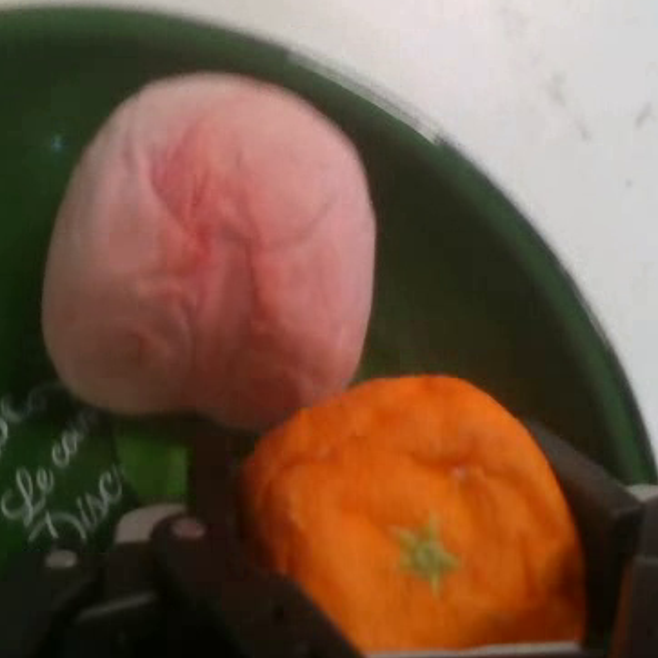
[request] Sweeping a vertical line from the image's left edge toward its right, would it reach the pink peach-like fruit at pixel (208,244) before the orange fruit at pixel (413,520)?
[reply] yes
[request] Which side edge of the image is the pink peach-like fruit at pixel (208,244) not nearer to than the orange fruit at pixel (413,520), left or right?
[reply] right
